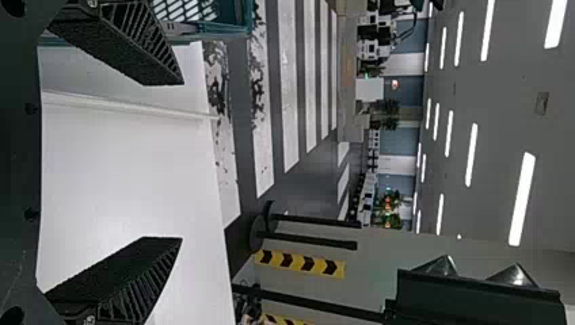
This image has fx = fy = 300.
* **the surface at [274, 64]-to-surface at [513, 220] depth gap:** 0.8 m
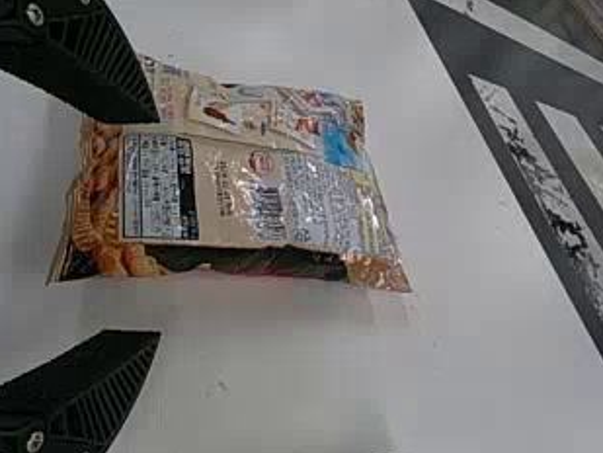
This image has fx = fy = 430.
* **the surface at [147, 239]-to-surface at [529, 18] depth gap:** 4.1 m
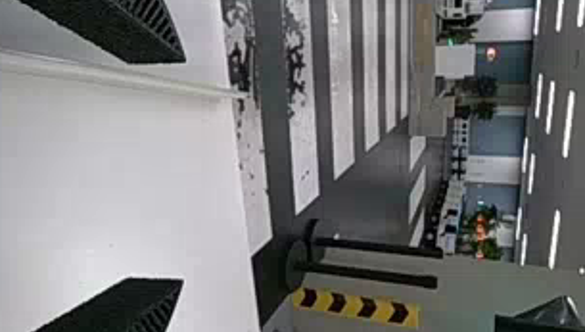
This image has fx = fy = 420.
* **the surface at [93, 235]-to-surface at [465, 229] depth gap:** 9.8 m
